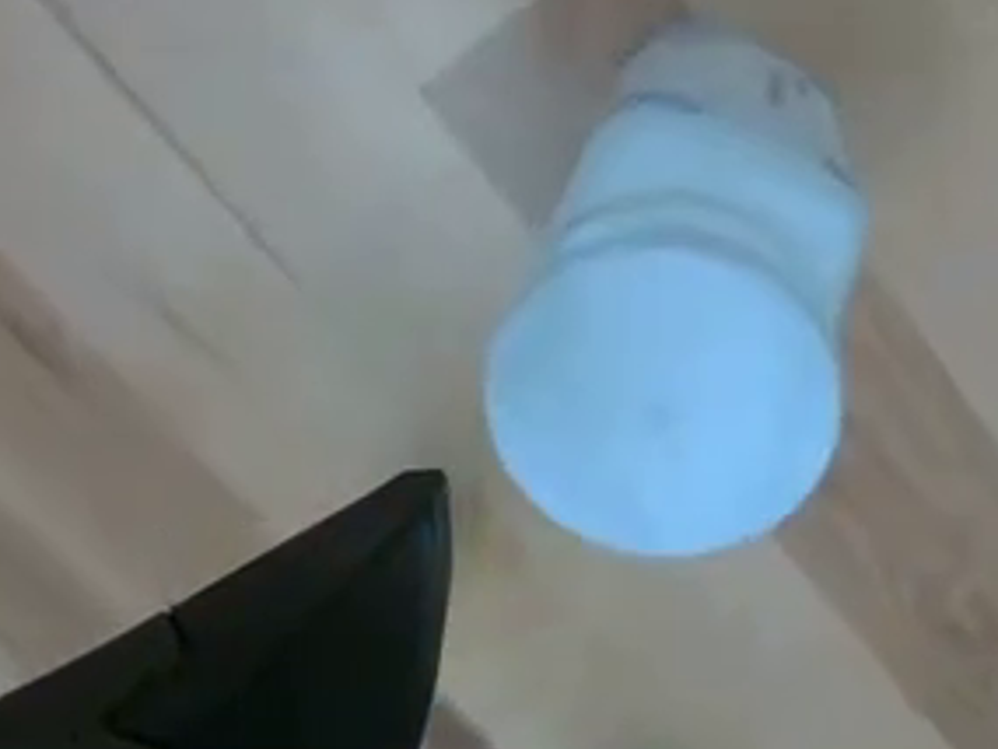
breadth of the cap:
38 mm
